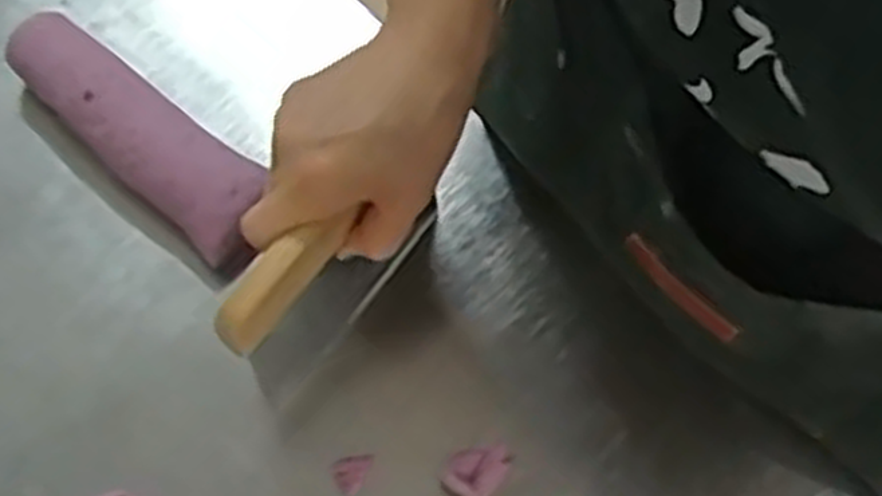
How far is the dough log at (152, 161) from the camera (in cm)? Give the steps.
Edges: (15, 28), (254, 252)
Actual size ≈ 18.1 cm
Size in pixels = √((254 − 15)² + (252 − 28)²) = 328 px
Focal length ≈ 1070 px
Distance from the camera = focal length × actual size / size in pixels = 1070 × 18.1 / 328 = 59.0 cm
